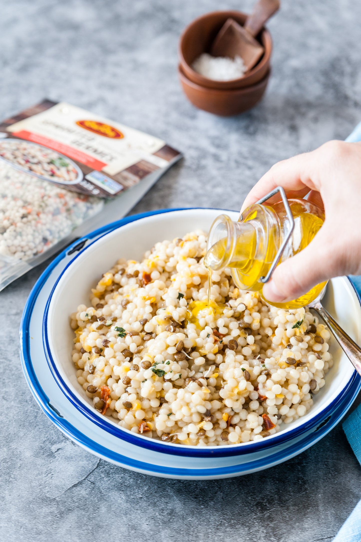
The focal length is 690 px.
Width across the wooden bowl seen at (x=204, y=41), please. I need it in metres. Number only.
0.070
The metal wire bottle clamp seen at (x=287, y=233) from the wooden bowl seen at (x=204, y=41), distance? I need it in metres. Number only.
0.330
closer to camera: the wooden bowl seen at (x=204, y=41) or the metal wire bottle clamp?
metal wire bottle clamp
